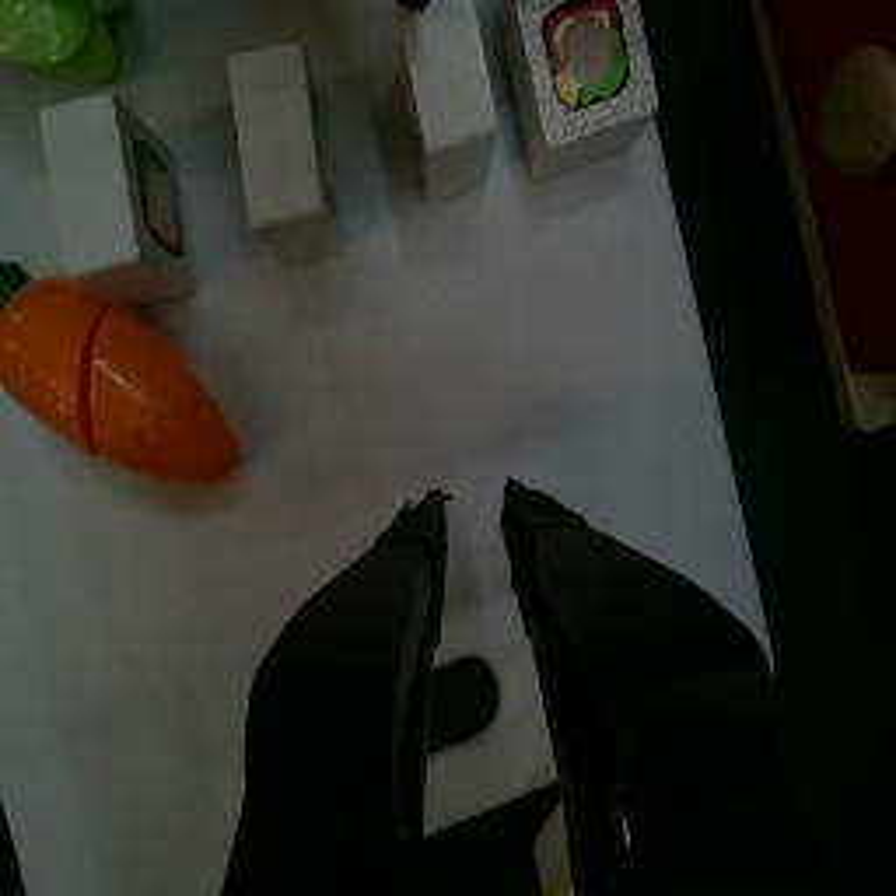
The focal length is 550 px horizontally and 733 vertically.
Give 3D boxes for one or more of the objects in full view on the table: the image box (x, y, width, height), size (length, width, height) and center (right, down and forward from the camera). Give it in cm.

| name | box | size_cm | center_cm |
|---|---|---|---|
| white rectangular block | [228, 46, 112, 213] | [3.9, 2.4, 3.8] | [-4.9, -6.7, 18.0] |
| white rectangular block | [42, 94, 150, 207] | [4.1, 2.6, 3.6] | [-10.5, -5.7, 18.1] |

